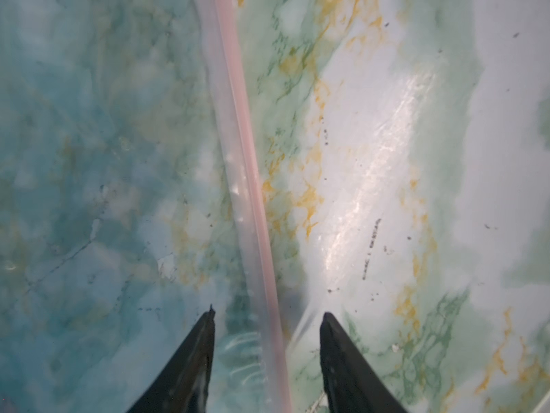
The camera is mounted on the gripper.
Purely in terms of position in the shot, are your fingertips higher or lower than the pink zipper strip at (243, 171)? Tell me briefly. In the shot, the fingertips appear lower than the pink zipper strip at (243, 171).
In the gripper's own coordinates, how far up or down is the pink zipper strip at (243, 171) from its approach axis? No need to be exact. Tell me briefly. Move the gripper 5 cm up.
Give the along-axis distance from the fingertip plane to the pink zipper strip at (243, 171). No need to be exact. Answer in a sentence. The gripper's remaining advance to be level with the pink zipper strip at (243, 171) is 3 cm.
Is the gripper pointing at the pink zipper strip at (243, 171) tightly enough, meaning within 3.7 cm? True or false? False
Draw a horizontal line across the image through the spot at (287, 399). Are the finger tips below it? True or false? False.
